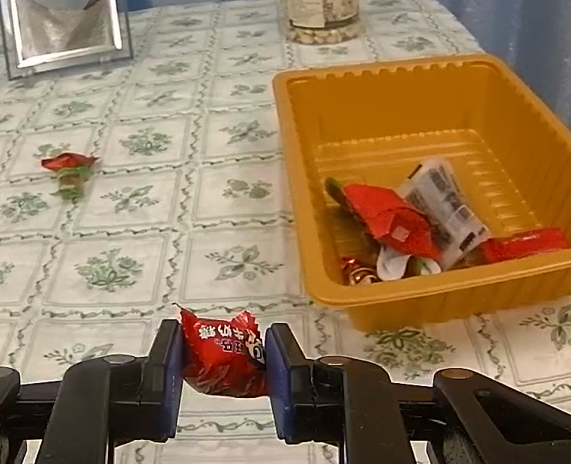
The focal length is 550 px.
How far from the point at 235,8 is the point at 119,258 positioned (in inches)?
21.67

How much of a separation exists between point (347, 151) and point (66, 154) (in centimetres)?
25.6

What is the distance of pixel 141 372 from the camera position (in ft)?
0.321

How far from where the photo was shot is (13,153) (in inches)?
20.98

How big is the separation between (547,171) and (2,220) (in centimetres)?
45.1

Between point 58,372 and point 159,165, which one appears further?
point 159,165

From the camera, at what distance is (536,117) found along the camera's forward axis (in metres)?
0.402

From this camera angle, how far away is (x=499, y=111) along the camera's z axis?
18.08 inches

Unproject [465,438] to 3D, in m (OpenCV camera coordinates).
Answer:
(0.026, 0.029, 0.074)

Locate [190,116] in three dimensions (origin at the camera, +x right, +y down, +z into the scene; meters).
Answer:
(-0.095, -0.117, 0.554)

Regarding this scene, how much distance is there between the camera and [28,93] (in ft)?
2.095

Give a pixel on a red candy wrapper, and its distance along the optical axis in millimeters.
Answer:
[222,350], 131 millimeters

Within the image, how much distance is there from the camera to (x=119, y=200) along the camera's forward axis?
46.1 cm

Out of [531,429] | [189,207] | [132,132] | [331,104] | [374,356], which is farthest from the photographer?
[132,132]

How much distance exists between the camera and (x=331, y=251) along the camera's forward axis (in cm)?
34.9

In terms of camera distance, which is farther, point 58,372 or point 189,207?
point 189,207

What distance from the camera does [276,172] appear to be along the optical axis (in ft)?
1.558

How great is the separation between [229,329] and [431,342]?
21.9 cm
